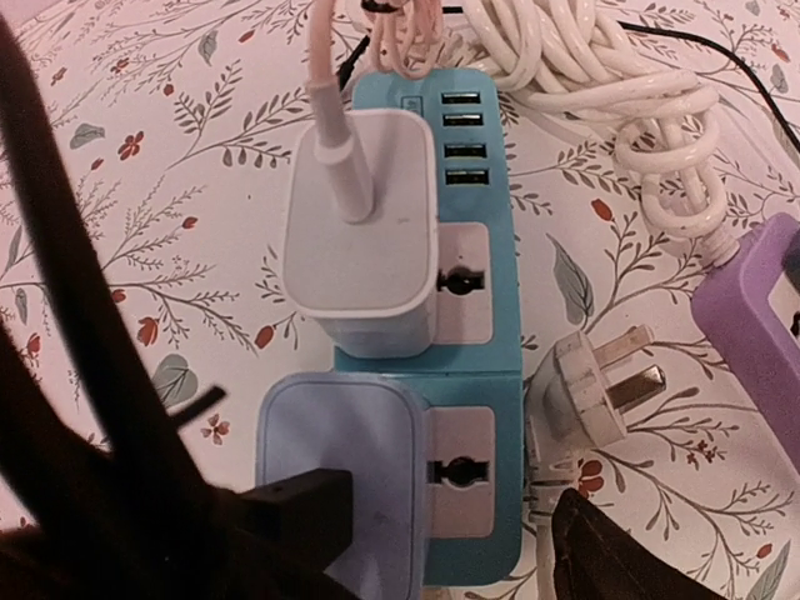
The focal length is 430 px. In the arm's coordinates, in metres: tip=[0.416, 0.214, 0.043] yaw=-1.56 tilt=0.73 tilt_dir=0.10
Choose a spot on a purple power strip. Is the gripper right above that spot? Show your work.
Purple power strip: pixel (745, 305)
Going straight down, the gripper lands at: (406, 516)
Error right in the picture ≈ 0.109 m
Error up in the picture ≈ 0.049 m
Picture right, in the arm's axes = (cos(yaw), sin(yaw)) = (cos(-1.56), sin(-1.56)) = (0.011, -1.000)
Picture up, in the arm's axes = (-sin(yaw), cos(yaw)) = (1.000, 0.011)
Move = error right × picture right + error up × picture up = 0.109 × (0.011, -1.000) + 0.049 × (1.000, 0.011) = (0.050, -0.108) m
Target = tip + move = (0.416, 0.214) + (0.050, -0.108) = (0.466, 0.106) m
Length of the move = √(0.050² + (-0.108)²) = 0.119 m
Lined up (within 0.02 m)? 0.119 ≥ 0.02, so no
